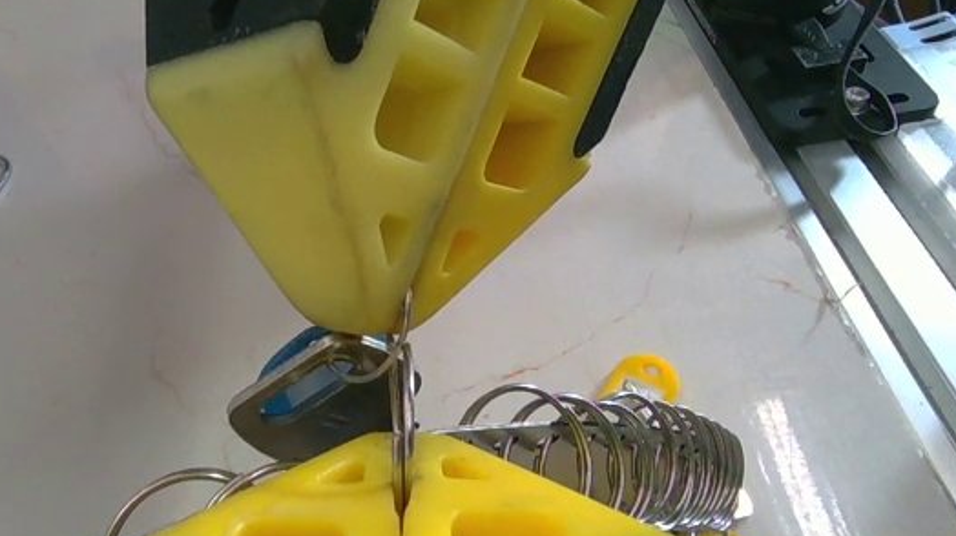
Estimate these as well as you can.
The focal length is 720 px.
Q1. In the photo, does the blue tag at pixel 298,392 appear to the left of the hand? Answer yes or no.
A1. yes

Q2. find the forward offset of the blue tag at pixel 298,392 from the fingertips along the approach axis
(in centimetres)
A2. Around 0.6 centimetres forward.

